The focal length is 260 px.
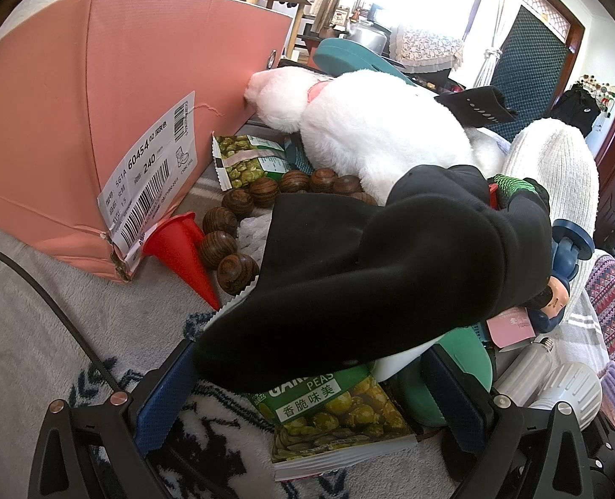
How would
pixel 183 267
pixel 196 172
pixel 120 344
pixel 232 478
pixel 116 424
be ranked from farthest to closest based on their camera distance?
pixel 196 172, pixel 183 267, pixel 120 344, pixel 232 478, pixel 116 424

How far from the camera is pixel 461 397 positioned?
0.065 meters

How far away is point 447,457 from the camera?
0.266 ft

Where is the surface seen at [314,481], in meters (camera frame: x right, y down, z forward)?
(0.003, 0.089, 0.072)

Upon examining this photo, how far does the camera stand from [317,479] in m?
0.072

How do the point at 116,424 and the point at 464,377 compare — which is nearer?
the point at 116,424

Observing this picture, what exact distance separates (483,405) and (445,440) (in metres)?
0.055

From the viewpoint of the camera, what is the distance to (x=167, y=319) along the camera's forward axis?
0.105 metres

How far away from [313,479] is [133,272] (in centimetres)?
12.8

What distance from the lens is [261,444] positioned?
8.0 cm

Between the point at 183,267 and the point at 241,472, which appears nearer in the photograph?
the point at 241,472

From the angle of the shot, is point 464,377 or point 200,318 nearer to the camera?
point 464,377

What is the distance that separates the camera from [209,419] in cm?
8.2

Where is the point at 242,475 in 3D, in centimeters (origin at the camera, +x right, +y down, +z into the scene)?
(-2.5, 8.4, 6.8)

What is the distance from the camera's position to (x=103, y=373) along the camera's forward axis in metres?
0.078

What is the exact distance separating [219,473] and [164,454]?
2.3cm

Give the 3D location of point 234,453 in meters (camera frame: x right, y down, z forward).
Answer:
(-0.028, 0.076, 0.074)

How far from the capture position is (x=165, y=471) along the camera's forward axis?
60 millimetres

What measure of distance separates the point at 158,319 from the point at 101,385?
1.70 inches

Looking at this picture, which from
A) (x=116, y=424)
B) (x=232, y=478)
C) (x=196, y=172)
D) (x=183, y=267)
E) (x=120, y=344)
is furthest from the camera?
(x=196, y=172)

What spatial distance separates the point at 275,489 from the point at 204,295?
3.61 inches

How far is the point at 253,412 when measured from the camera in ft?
0.288
